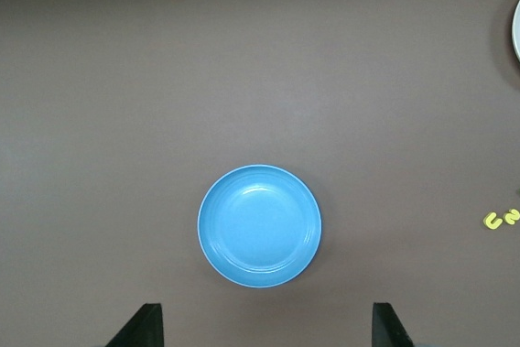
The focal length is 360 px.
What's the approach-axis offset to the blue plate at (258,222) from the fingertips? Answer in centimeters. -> 41.5 cm
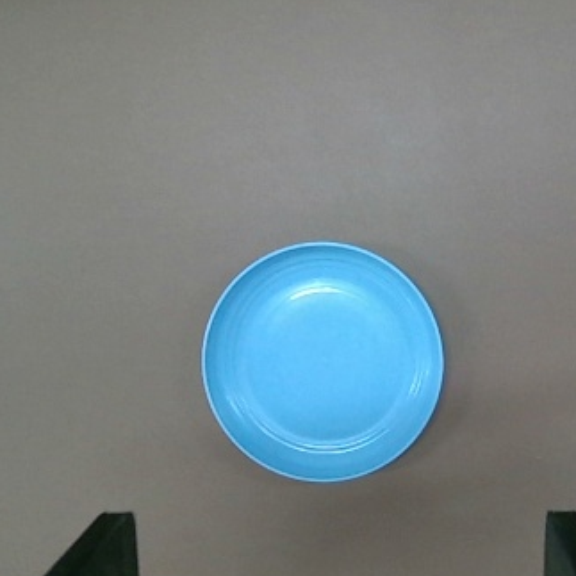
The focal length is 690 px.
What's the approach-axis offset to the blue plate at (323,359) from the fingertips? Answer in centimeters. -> 41.5 cm
